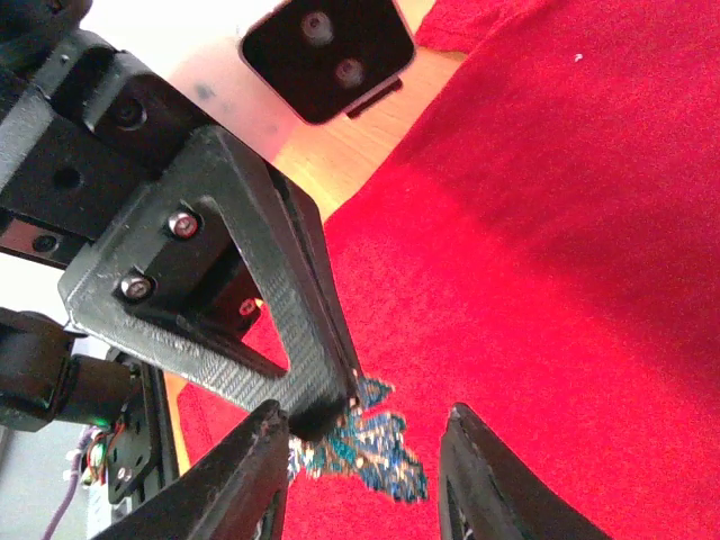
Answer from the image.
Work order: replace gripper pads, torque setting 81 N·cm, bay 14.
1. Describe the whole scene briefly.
A black robot arm part with visible screws reaches in from the left over a red surface. A small, sparkly blue-green item sits by its tip, just above the dark gripper at the bottom edge. Some light wood and a bright white area show at the upper left.
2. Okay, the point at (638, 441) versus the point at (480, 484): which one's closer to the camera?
The point at (480, 484)
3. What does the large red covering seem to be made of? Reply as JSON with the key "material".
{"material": "fabric"}
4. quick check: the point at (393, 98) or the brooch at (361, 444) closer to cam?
The brooch at (361, 444)
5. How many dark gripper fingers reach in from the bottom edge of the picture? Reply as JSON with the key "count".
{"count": 2}
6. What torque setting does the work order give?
The work order gives a torque setting of 81 N·cm.
